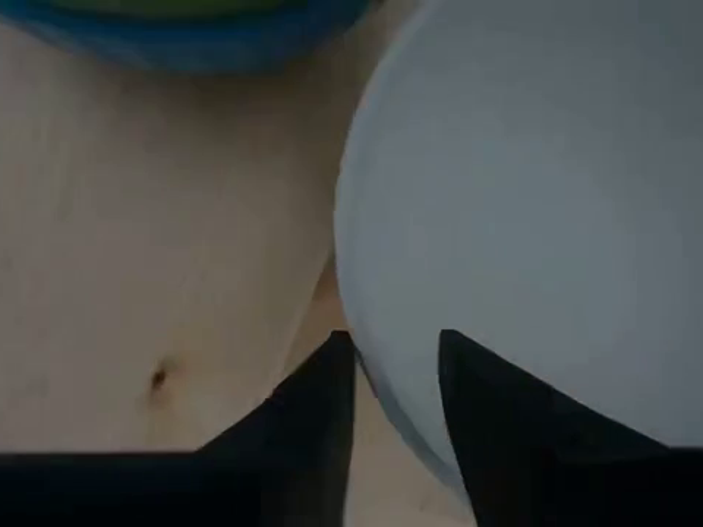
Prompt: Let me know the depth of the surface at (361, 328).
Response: Somewhere near 0.106 m.

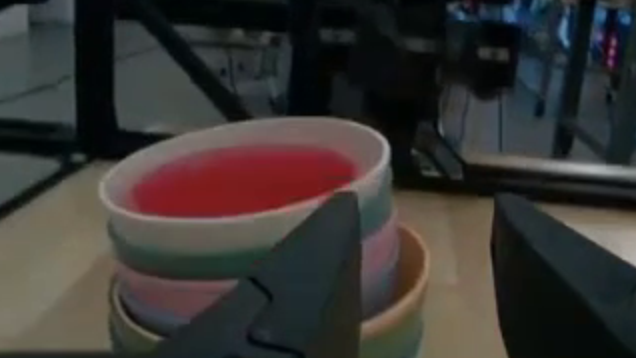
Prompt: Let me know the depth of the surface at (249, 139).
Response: Somewhere near 0.399 m.

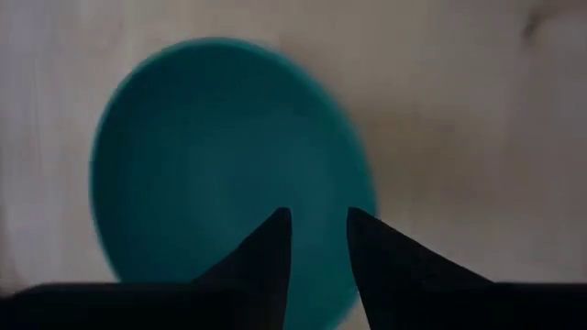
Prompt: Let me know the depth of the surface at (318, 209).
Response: Somewhere near 0.190 m.

